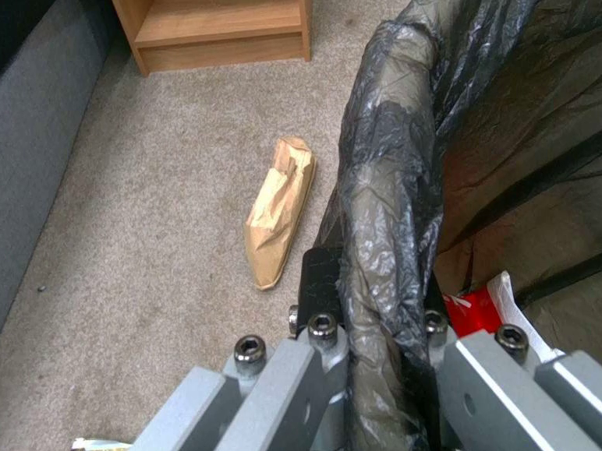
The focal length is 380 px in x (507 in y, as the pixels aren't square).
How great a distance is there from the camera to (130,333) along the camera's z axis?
563 mm

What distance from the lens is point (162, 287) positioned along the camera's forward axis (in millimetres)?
593

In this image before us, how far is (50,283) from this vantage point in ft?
2.03

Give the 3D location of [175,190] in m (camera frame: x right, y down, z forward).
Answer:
(-0.218, -0.047, 0.683)

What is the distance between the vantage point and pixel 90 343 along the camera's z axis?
1.846ft

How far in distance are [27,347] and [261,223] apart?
35.9cm

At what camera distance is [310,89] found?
0.77m

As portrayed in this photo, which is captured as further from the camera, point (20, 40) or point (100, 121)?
point (100, 121)

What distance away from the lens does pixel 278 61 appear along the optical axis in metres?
0.83

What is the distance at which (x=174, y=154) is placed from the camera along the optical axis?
72.6 centimetres

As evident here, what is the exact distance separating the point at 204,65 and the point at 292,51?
0.20 metres

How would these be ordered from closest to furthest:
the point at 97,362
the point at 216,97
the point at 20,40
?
the point at 97,362 < the point at 20,40 < the point at 216,97

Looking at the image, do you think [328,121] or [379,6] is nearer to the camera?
[328,121]

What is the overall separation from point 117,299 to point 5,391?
0.513 ft

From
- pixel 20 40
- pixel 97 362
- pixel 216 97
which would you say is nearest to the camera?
pixel 97 362

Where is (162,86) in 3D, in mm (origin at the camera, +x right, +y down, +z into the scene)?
(-295, -225, 831)

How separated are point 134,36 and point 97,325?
1.558ft

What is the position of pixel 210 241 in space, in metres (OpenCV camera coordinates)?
(-0.142, 0.019, 0.622)

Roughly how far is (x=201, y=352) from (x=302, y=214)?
0.711 feet

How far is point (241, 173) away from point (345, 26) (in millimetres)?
392

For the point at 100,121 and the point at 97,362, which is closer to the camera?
the point at 97,362

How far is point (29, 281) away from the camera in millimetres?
626

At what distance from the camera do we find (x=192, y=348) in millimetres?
540
